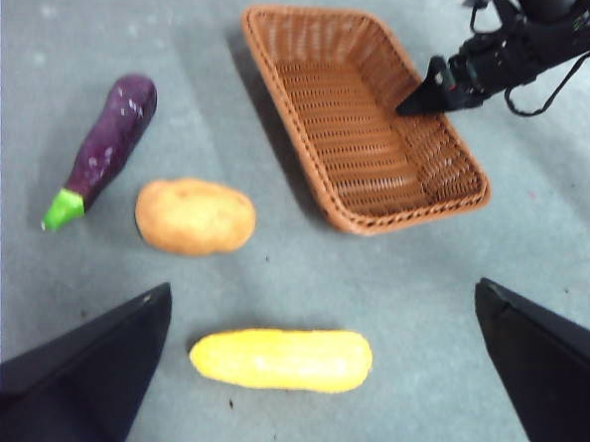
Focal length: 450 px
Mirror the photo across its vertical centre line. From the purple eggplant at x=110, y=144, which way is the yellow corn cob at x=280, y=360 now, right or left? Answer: left
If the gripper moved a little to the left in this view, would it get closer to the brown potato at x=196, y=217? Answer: yes
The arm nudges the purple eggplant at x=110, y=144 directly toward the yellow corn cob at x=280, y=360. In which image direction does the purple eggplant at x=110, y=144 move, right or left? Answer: right
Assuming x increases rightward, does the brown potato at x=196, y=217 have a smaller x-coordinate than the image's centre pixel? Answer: yes
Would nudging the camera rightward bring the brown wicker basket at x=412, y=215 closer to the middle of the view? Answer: yes
